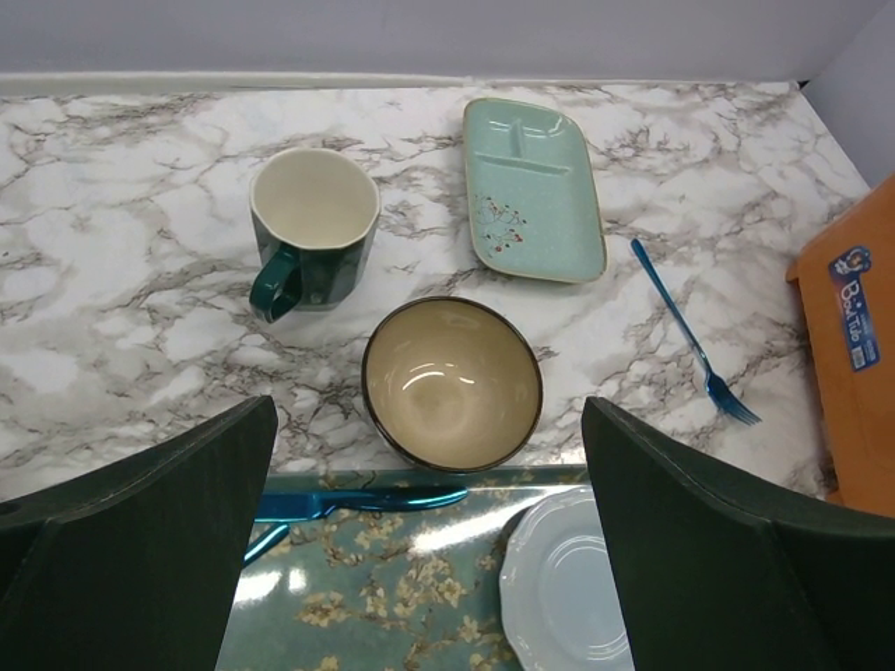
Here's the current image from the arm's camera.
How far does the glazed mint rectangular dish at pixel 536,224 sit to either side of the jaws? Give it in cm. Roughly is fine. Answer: 9 centimetres right
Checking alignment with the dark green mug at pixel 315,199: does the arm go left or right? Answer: left
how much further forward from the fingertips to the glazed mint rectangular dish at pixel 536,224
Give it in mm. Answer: ~352 millimetres
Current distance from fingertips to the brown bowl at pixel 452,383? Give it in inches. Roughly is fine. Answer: ~11 inches
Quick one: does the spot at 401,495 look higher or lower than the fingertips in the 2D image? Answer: lower
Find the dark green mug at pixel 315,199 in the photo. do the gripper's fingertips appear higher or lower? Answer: lower
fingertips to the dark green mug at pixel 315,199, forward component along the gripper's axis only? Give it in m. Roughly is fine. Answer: ~0.23 metres
